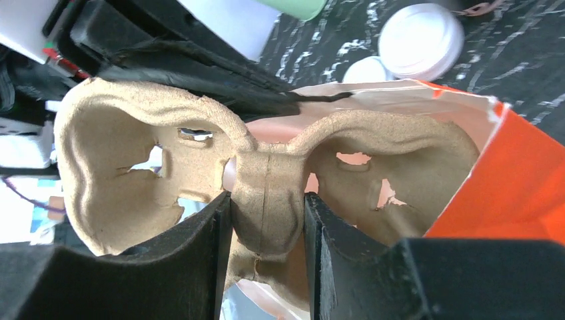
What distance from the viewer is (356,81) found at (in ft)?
1.458

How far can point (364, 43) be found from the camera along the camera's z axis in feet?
1.501

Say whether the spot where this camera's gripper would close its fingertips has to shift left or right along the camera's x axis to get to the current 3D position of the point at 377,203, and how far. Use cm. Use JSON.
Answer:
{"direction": "right", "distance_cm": 6.5}

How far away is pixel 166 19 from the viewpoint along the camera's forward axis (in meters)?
0.150

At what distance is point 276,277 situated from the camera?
0.141m

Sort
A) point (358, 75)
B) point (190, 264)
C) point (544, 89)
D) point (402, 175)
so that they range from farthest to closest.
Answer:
point (358, 75) → point (544, 89) → point (402, 175) → point (190, 264)

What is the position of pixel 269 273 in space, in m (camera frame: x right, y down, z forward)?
(-0.007, 0.054, 0.141)

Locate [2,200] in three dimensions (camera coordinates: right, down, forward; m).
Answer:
(-1.953, 0.260, 1.990)

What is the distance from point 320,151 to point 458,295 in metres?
0.121

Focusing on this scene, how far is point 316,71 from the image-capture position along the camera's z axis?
549 mm

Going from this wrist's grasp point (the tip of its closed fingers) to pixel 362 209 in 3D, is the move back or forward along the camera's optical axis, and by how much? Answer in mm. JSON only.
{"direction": "forward", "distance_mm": 26}

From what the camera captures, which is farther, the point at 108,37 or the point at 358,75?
the point at 358,75

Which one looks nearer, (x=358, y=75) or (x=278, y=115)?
(x=278, y=115)

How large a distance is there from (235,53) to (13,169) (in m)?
0.406

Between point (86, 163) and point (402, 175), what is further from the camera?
point (402, 175)

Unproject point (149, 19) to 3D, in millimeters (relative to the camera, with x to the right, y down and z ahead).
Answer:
(-67, -73, 145)

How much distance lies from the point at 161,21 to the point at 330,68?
1.351 ft

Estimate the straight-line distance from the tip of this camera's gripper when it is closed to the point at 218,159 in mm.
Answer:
39

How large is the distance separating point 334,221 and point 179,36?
0.127 meters

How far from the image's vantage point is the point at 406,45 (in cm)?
35.3

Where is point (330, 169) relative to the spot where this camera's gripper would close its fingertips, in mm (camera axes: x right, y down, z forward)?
(35, -14, 15)

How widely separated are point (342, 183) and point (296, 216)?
0.050 m

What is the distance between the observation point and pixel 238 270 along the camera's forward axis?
140 millimetres

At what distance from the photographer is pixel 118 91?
4.99 inches

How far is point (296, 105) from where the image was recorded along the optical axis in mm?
178

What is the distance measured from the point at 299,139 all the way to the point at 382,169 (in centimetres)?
6.9

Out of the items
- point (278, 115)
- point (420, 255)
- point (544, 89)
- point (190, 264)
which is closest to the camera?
point (420, 255)
